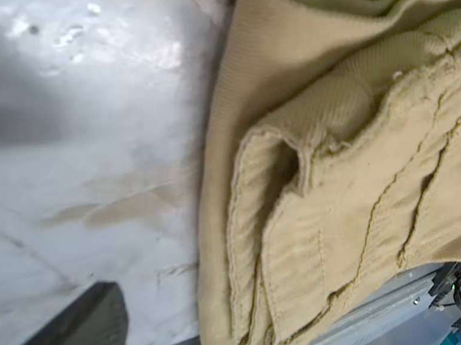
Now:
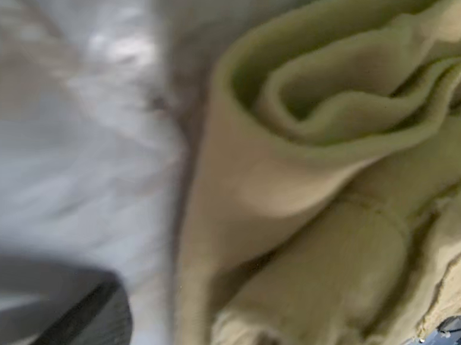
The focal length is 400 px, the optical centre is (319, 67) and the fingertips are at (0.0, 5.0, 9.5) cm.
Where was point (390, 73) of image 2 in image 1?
out of view
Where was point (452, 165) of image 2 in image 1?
[406, 58]
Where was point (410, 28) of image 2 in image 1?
out of view
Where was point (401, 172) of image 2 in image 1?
[367, 58]
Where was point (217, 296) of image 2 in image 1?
[238, 131]
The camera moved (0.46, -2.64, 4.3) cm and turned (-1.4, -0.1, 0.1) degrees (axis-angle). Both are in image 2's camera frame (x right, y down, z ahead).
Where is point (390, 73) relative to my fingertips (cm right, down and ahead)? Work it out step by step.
In image 1: out of view, so can't triangulate
Estimated depth ≈ 8.8 cm
Right of the camera = (x - centre x) * depth / focal length = (390 - 319) * 8.8 / 400 = 1.6 cm
Down from the camera = (y - centre y) * depth / focal length = (73 - 67) * 8.8 / 400 = 0.1 cm
Offset = (right, down, depth) - fingertips = (1.6, 0.1, 8.8) - (0.0, 5.0, 9.5) = (1.6, -4.9, -0.7) cm
Between the fingers? no
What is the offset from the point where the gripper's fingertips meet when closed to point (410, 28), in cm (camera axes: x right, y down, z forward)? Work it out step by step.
In image 1: out of view, so can't triangulate
Estimated depth ≈ 8.8 cm
Right of the camera = (x - centre x) * depth / focal length = (410 - 319) * 8.8 / 400 = 2.0 cm
Down from the camera = (y - centre y) * depth / focal length = (28 - 67) * 8.8 / 400 = -0.9 cm
Offset = (right, down, depth) - fingertips = (2.0, -0.9, 8.8) - (0.0, 5.0, 9.5) = (2.0, -5.9, -0.7) cm
Between the fingers? no
